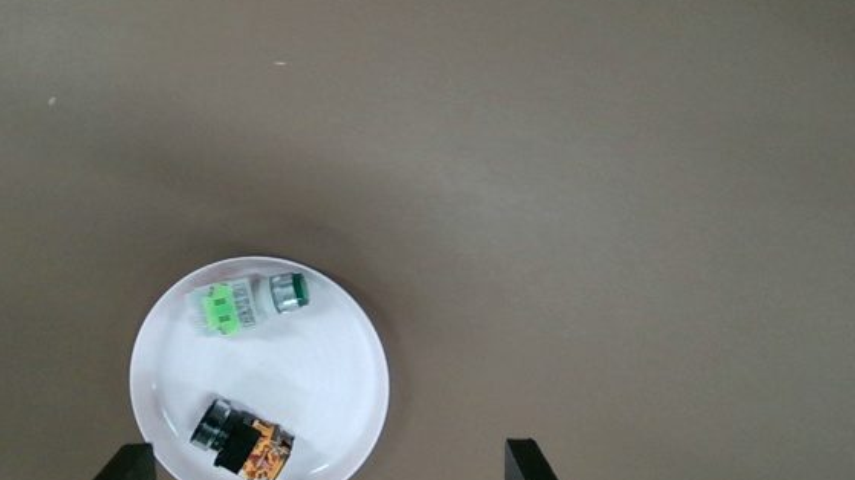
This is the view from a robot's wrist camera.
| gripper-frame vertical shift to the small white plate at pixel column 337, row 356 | down: 2 inches |
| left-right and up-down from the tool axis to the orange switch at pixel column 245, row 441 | left: 3 inches, down: 4 inches |
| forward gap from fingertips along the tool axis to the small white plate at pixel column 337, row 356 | 10 inches |
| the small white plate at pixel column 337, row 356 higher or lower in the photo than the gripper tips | higher |
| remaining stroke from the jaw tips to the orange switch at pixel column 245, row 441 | 9 inches |
